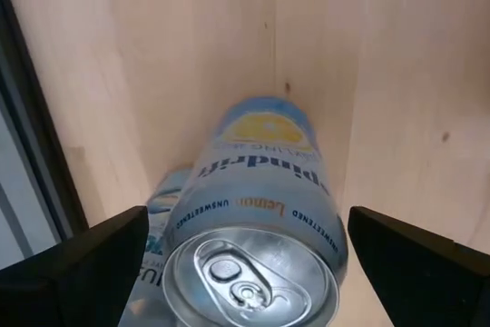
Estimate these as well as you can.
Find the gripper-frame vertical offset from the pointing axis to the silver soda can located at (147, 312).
You need 0.033 metres down.
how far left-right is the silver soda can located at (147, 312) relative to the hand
Looks like 0.041 metres left.
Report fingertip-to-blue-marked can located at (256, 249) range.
The fingertips are 0.029 metres from the blue-marked can located at (256, 249).
